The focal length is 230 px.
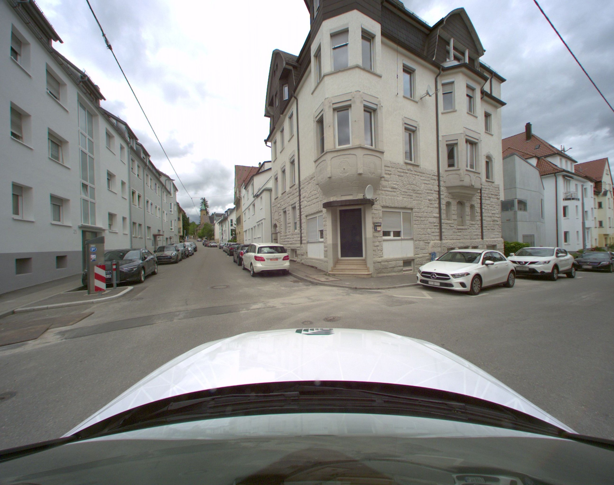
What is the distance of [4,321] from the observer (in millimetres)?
5137

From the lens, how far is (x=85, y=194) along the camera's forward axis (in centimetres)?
1324

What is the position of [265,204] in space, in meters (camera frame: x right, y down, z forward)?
(-4.81, -3.84, 24.09)

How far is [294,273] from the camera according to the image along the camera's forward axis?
1085cm

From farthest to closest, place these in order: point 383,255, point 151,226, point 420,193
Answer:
1. point 151,226
2. point 420,193
3. point 383,255

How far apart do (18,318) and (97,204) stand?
11.5 metres

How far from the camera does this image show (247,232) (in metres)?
35.3

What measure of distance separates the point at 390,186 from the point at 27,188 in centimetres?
1482

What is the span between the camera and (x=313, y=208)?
1261 centimetres

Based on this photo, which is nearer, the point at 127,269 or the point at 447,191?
the point at 127,269

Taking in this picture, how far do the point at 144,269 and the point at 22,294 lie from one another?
3325 mm

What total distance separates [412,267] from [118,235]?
19.9 m

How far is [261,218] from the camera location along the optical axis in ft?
84.4

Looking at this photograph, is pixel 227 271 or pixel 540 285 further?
pixel 227 271

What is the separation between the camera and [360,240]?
10817 millimetres

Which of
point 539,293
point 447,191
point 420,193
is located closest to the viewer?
point 539,293

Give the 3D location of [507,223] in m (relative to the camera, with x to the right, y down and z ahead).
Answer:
(18.32, -1.58, 21.40)

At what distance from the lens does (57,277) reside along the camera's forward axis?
10132mm

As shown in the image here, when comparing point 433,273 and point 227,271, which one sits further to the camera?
point 227,271

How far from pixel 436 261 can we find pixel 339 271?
3912mm

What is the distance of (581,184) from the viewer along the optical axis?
31999mm

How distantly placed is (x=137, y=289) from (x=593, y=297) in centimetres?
1483

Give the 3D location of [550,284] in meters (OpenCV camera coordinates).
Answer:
(9.76, 1.75, 9.37)
